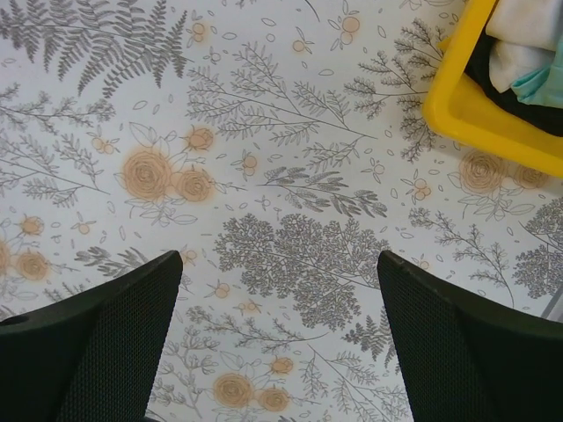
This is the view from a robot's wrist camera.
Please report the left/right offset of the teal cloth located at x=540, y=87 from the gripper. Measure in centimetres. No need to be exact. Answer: 18 centimeters to the right, approximately.
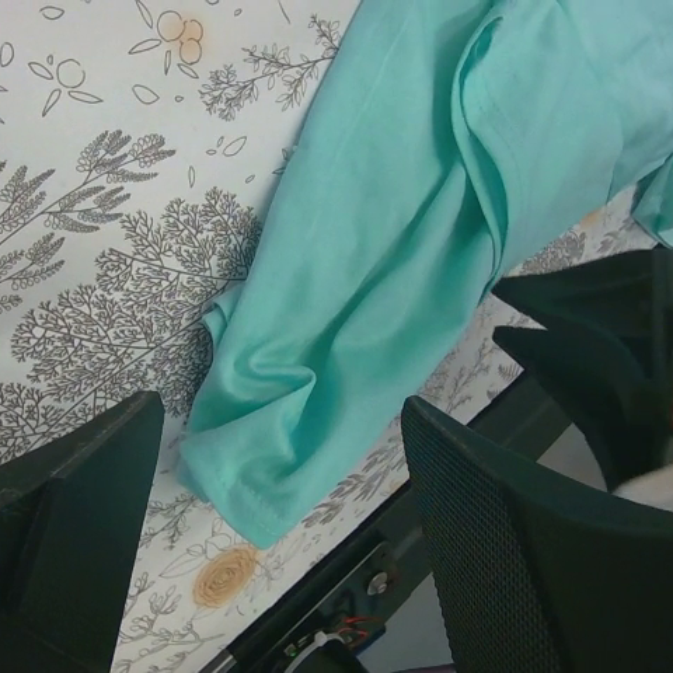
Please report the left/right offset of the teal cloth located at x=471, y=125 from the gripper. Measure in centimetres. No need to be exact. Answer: 9 centimeters to the right, approximately.
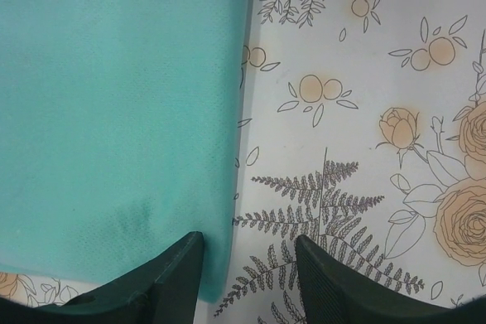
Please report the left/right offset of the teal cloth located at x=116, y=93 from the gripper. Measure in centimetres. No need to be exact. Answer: 6 centimeters to the left, approximately.
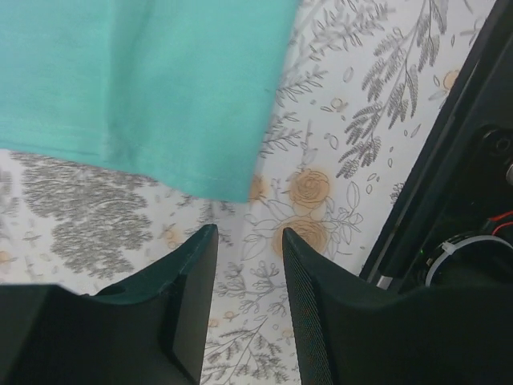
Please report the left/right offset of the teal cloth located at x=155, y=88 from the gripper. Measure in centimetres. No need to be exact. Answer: 5 centimeters to the left, approximately.
